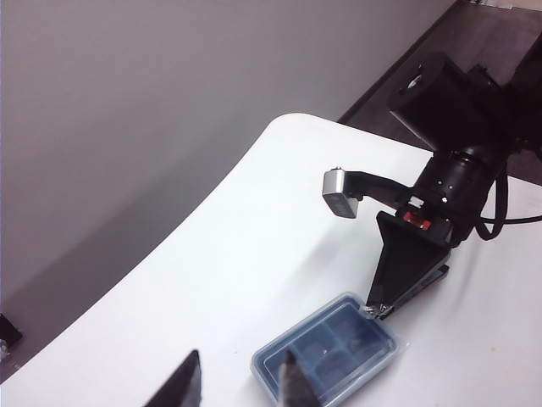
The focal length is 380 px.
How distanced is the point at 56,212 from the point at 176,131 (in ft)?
0.99

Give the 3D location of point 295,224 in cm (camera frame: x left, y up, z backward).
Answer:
(-2.1, -2.4, -46.5)

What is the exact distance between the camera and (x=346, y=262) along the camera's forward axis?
1.391ft

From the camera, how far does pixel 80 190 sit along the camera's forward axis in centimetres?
73.0

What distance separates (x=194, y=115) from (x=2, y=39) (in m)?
0.42

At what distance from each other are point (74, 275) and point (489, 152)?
2.609 ft

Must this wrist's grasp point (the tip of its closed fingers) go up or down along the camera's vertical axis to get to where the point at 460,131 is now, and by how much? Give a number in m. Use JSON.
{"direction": "up", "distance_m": 0.096}

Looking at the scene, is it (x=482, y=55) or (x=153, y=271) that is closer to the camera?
(x=153, y=271)

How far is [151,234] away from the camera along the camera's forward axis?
0.95 metres

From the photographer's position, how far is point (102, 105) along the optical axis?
69.5 centimetres

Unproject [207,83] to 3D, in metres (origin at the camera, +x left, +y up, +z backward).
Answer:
(0.164, 0.282, -0.898)

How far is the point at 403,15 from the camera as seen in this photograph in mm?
1740

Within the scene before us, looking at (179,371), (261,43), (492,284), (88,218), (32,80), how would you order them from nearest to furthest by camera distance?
(179,371) < (492,284) < (32,80) < (88,218) < (261,43)

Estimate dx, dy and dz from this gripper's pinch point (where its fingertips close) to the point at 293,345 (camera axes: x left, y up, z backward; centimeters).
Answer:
(-2.3, -8.6, -24.4)

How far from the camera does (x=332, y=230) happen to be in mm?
458

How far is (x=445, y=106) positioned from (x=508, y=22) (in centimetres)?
258.5

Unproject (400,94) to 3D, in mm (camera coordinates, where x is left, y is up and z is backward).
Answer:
(-102, 91, -320)

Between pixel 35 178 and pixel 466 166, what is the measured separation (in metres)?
0.65

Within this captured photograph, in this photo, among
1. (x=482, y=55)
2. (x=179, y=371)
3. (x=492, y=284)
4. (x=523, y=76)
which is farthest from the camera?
(x=482, y=55)

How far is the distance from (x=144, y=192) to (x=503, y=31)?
231.1 centimetres

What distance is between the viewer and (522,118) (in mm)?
300

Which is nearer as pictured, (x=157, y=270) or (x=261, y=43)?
(x=157, y=270)

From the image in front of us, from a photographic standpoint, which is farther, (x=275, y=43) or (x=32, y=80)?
(x=275, y=43)

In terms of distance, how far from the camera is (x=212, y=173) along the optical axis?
3.454 ft

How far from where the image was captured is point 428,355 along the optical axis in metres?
0.35

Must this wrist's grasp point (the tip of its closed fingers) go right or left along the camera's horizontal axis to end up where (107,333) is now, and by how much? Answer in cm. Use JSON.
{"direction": "left", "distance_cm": 15.5}

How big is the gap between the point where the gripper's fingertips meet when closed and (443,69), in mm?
271
